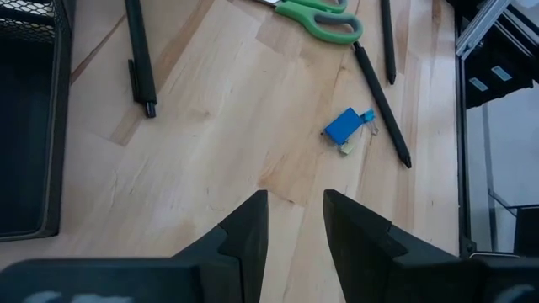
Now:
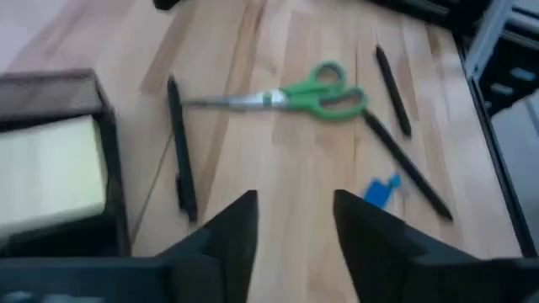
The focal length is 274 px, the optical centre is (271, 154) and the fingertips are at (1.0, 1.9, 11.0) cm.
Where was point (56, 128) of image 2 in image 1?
out of view
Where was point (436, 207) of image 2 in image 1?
[399, 152]
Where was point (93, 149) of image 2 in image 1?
out of view
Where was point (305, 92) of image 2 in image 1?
[301, 3]
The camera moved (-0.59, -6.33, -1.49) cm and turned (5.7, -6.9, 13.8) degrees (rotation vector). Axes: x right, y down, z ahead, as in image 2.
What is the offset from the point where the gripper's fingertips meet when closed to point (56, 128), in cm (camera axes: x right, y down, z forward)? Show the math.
In image 1: out of view, so can't triangulate
Estimated depth ≈ 19.9 cm
Right of the camera ≈ -15.9 cm
Down from the camera ≈ -1.9 cm
From the fingertips = (right, down, depth) - fingertips = (-15.9, -1.9, 19.9) - (1.0, 1.9, 11.0) = (-16.9, -3.8, 8.9) cm
Is that point where the fingertips would close? no
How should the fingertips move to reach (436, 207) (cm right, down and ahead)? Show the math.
In image 1: (399, 152)
Lens distortion: small
Corrected for the turn = (399, 152) rotated by (-5.7, 6.9, -13.8) degrees = (440, 143)
Parallax in y = 143 - 207 = -64 px
Pixels from centre = 143 - 154 = -11 px
Depth = (focal length × move down - pixels from centre × move ahead) / parallax = (274 × (-6.33) - (-11) × (-1.49)) / (-64) = (-1734.42 - 16.39) / (-64) = -1750.81 / (-64) = 27.4 cm
Right of the camera ≈ 16.7 cm
Down from the camera ≈ 5.4 cm
From the fingertips = (right, down, depth) - fingertips = (16.7, 5.4, 27.4) - (1.0, 1.9, 11.0) = (15.7, 3.5, 16.4) cm
Is that point where the fingertips would close? no
